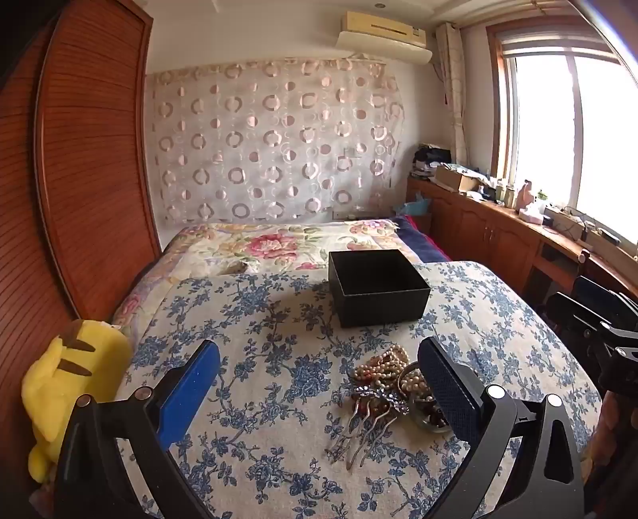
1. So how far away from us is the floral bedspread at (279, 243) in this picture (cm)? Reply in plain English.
It's roughly 127.7 centimeters from the lens.
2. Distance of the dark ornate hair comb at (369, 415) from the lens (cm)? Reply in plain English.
Depth: 21.6 centimeters.
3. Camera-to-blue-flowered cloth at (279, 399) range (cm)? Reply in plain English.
About 23.6 centimeters.
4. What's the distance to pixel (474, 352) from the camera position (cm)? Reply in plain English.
The depth is 27.9 centimeters.
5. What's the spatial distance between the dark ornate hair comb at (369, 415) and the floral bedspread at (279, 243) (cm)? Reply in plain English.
Around 113.0 centimeters, point to point.
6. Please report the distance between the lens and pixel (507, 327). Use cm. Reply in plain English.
Estimated at 31.2 centimeters.
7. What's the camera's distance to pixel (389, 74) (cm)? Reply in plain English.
The depth is 165.6 centimeters.
